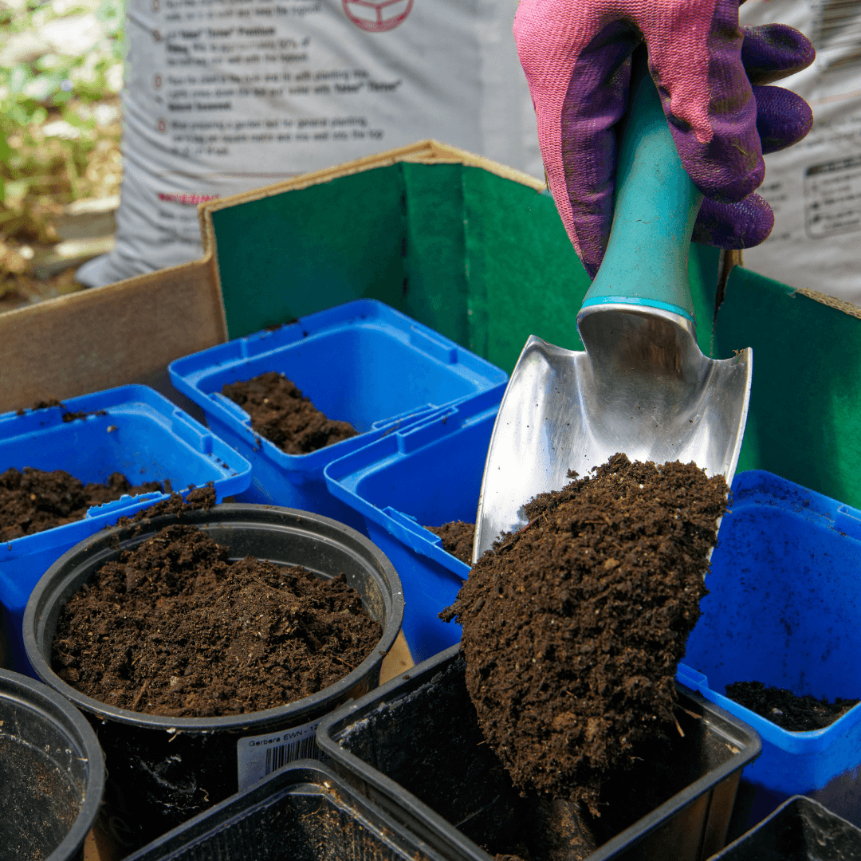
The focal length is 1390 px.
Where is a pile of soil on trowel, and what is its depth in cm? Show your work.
Position in the image: (587, 623)
Endpoints: (520, 785), (654, 465)
Apparent size = √((654 - 520)² + (785 - 465)²) = 347 px
Real size ≈ 10.2 cm
Depth = focal length · real size / apparent size = 1390 · 10.2 / 347 = 40.9 cm
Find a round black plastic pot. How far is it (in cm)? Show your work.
Position in the image: (209, 745)
Endpoints: (98, 830), (344, 525)
Apparent size = √((344 - 98)² + (830 - 525)²) = 392 px
Real size ≈ 12.5 cm
Depth = focal length · real size / apparent size = 1390 · 12.5 / 392 = 44.3 cm
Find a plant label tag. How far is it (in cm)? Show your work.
Position in the image: (275, 752)
Endpoints: (237, 767), (316, 733)
Apparent size = √((316 - 237)² + (767 - 733)²) = 86 px
Real size ≈ 2.7 cm
Depth = focal length · real size / apparent size = 1390 · 2.7 / 86 = 43.6 cm
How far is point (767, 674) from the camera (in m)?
0.53
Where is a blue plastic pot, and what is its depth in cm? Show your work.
Position in the image: (340, 385)
Endpoints: (208, 423), (487, 362)
Apparent size = √((487 - 208)² + (423 - 362)²) = 286 px
Real size ≈ 13.3 cm
Depth = focal length · real size / apparent size = 1390 · 13.3 / 286 = 64.6 cm
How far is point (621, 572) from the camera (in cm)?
40.7
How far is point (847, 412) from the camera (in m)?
0.50
